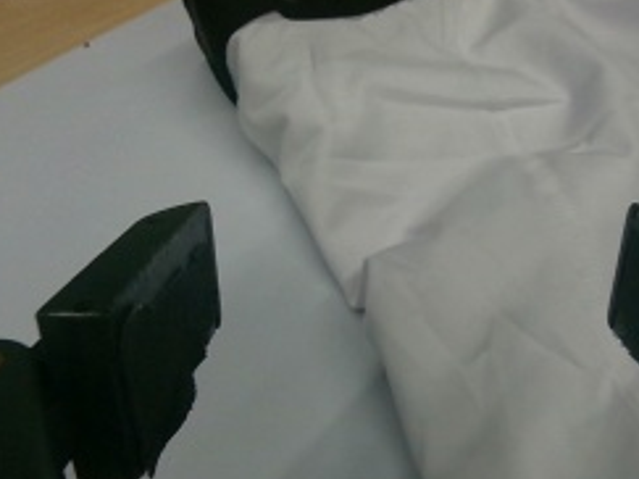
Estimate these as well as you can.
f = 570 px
Estimate how far from the lens point [198, 185] is.
A) 12.4cm
B) 18.7cm
B)
Point [319, 475] — depth?
A) 21.0cm
B) 12.9cm
C) 34.3cm
B)
camera to point [369, 264] distance pls
A) 24.4cm
B) 15.7cm
B)
Point [303, 427] and point [198, 185]: distance?
A) 4.2cm
B) 8.7cm
B)
Distance, point [319, 475] to point [30, 238]?
A) 11.3cm
B) 5.6cm
C) 7.9cm
A)
